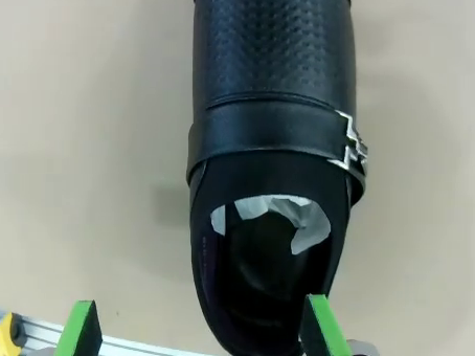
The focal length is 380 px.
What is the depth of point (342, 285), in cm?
25.6
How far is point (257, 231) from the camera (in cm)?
17.1
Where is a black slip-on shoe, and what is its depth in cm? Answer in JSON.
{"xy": [275, 75], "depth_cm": 14.5}
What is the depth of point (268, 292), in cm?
17.2
